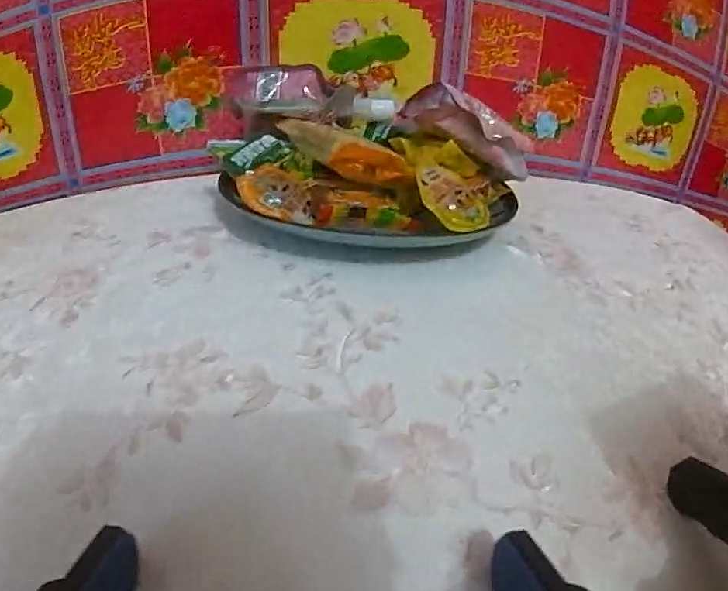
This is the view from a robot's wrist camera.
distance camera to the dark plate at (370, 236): 21.2 cm
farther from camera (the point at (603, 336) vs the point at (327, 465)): the point at (603, 336)
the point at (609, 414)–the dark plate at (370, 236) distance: 12.4 cm
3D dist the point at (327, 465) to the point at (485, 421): 5.5 cm
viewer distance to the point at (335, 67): 32.3 cm
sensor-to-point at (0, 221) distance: 27.4 cm
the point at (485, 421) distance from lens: 14.9 cm
